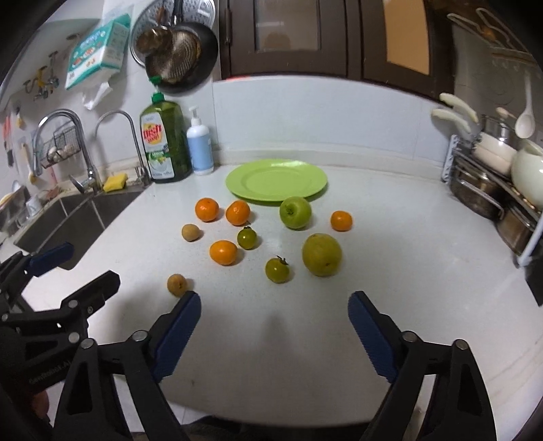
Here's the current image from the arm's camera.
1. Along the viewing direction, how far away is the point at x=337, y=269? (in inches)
10.2 in.
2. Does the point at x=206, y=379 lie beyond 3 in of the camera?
Yes.
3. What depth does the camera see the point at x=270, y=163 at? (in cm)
52.0 cm.
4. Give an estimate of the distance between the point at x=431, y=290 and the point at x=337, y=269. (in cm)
14.1 cm.
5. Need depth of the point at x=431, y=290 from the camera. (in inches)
8.6 in.
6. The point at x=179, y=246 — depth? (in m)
0.304 m.
